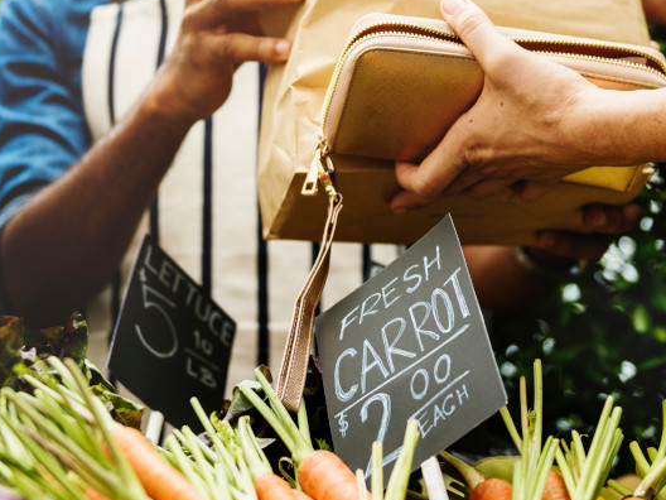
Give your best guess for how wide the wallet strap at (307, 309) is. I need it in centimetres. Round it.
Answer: 1
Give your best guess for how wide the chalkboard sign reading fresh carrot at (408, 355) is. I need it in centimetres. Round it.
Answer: 11
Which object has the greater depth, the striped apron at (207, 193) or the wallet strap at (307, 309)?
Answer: striped apron
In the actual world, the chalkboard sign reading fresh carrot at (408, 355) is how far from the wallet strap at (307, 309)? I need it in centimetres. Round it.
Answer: 9
